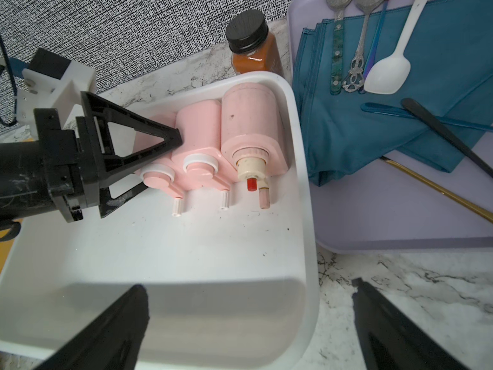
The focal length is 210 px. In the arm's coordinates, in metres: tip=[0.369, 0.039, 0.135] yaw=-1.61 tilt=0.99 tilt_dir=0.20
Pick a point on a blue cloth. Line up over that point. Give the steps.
Blue cloth: at (446, 74)
Spot straight below the gripper: (293, 299)
Offset right in the picture ≈ 0.177 m
Offset up in the picture ≈ 0.193 m
Picture right, in the arm's axes = (cos(yaw), sin(yaw)) = (cos(-1.61), sin(-1.61)) = (-0.039, -0.999)
Picture up, in the arm's axes = (-sin(yaw), cos(yaw)) = (0.999, -0.039)
Move = offset right · picture right + offset up · picture up = 0.177 · (-0.039, -0.999) + 0.193 · (0.999, -0.039) = (0.186, -0.184) m
Goal = tip + move = (0.369, 0.039) + (0.186, -0.184) = (0.555, -0.145) m
Length of the move = √(0.186² + (-0.184)²) = 0.262 m
Lined up already (within 0.02 m)? 0.262 ≥ 0.02, so no
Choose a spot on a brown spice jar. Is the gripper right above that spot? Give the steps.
Brown spice jar: at (252, 42)
Spot straight below the gripper: (293, 299)
Offset right in the picture ≈ -0.007 m
Offset up in the picture ≈ 0.209 m
Picture right, in the arm's axes = (cos(yaw), sin(yaw)) = (cos(-1.61), sin(-1.61)) = (-0.039, -0.999)
Picture up, in the arm's axes = (-sin(yaw), cos(yaw)) = (0.999, -0.039)
Move = offset right · picture right + offset up · picture up = -0.007 · (-0.039, -0.999) + 0.209 · (0.999, -0.039) = (0.209, -0.001) m
Goal = tip + move = (0.369, 0.039) + (0.209, -0.001) = (0.578, 0.038) m
Length of the move = √(0.209² + (-0.001)²) = 0.209 m
Lined up (within 0.02 m)? 0.209 ≥ 0.02, so no
